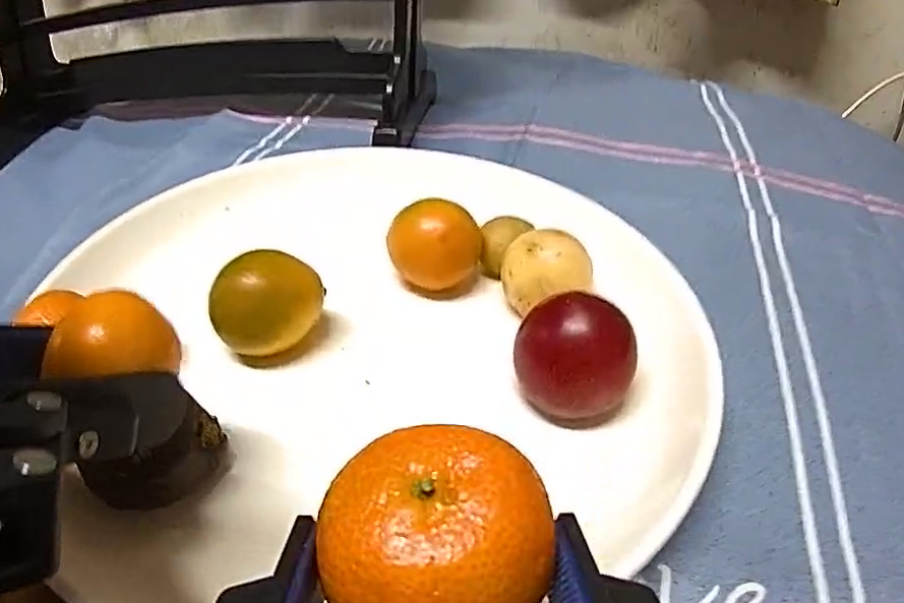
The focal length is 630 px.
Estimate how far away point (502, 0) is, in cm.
89.4
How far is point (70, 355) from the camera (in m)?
0.135
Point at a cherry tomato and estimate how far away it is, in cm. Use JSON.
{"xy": [576, 340], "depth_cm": 19.0}
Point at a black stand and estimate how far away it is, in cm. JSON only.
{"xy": [44, 92], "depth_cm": 42.5}
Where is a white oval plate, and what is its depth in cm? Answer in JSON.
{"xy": [395, 358], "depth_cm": 23.1}
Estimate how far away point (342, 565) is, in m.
0.102
